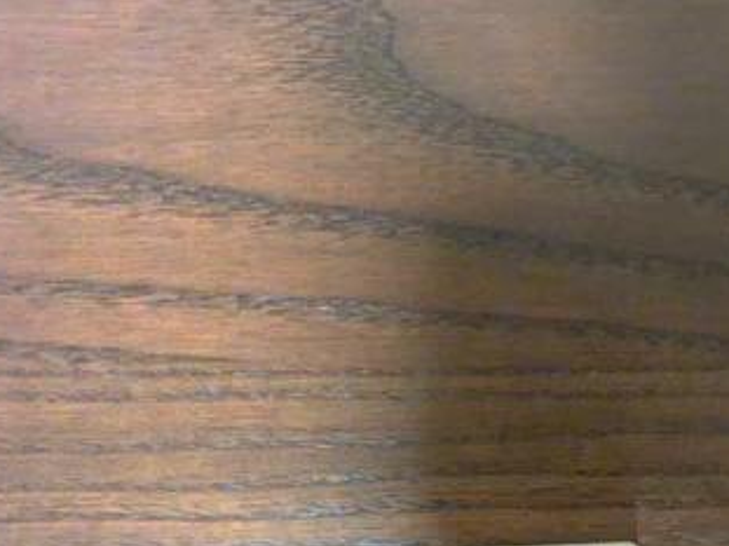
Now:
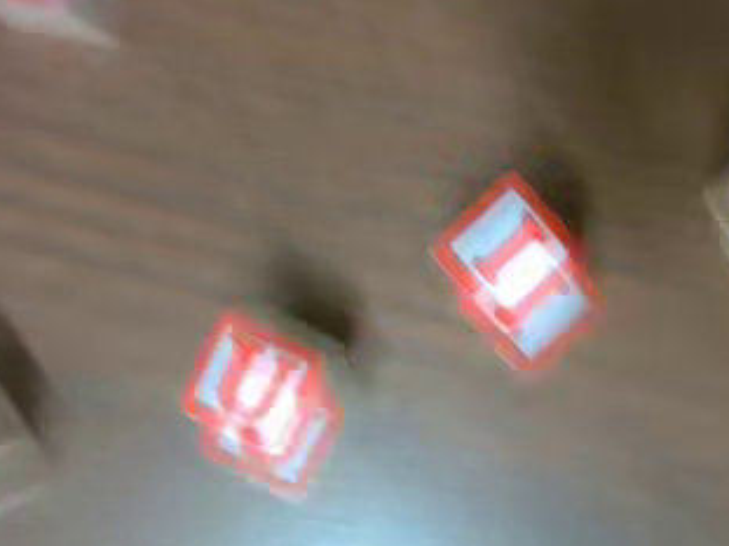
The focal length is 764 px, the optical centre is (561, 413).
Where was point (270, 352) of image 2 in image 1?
out of view
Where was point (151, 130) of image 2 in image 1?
out of view
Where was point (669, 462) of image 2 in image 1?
out of view
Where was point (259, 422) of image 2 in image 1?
out of view
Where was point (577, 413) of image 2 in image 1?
out of view
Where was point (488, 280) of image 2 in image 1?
out of view
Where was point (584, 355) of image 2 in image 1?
out of view
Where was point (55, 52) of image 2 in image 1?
out of view
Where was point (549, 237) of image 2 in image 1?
out of view
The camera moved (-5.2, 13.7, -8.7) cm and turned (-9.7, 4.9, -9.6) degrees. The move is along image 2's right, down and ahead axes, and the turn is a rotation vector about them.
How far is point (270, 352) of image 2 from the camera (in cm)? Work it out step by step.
Same point in image 1: out of view, so can't triangulate
Estimated depth: about 19.5 cm
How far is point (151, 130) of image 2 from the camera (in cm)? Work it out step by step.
Same point in image 1: out of view, so can't triangulate
Estimated depth: about 21.1 cm
